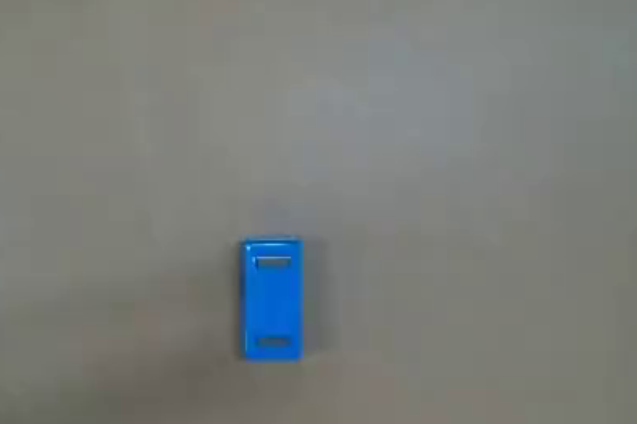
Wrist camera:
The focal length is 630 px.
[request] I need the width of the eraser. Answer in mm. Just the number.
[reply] 56
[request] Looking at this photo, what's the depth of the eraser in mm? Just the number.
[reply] 558
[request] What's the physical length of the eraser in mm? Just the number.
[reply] 110
